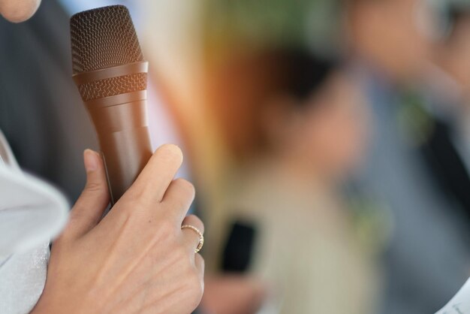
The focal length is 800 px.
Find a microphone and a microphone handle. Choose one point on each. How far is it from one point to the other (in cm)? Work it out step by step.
Microphone: at (113, 91), depth ≈ 52.1 cm
Microphone handle: at (122, 143), depth ≈ 52.6 cm
Gap across the image ≈ 3.4 cm
Depth gap = 52.6 - 52.1 = 0.5 cm
Distance = √(gap across the image² + depth gap²) = √(3.4² + 0.5²) = 3.4 cm
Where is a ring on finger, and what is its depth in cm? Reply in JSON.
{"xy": [198, 233], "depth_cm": 54.4}
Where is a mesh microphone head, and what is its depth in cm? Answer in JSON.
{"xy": [106, 50], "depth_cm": 52.7}
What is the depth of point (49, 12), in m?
0.778
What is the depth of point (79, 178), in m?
0.784
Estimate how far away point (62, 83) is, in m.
0.793
